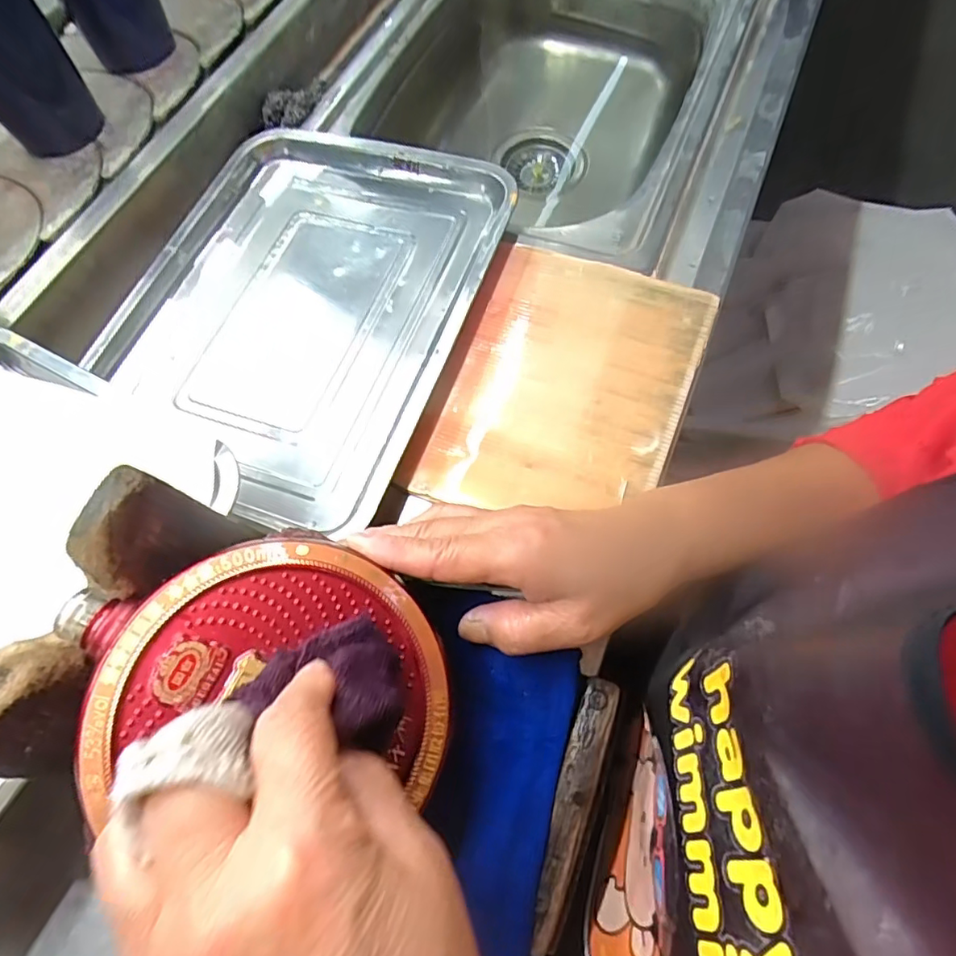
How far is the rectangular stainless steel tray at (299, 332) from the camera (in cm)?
43.8
